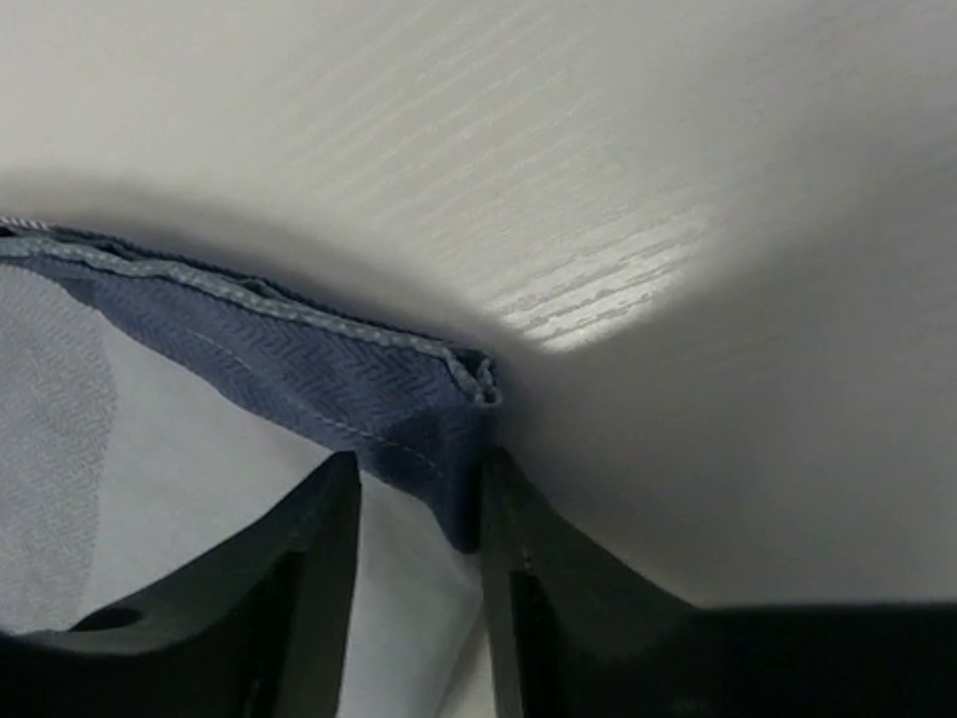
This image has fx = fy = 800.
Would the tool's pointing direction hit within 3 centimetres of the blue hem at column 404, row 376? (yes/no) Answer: yes
